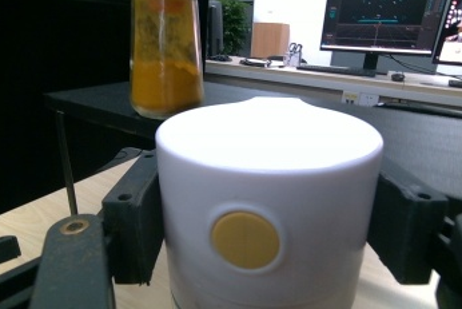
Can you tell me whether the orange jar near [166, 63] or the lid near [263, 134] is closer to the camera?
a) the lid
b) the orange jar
a) the lid
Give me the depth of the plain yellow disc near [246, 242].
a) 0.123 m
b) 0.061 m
b) 0.061 m
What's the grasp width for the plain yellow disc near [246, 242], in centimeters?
1.4 cm
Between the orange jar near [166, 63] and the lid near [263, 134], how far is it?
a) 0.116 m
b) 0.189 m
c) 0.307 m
b) 0.189 m
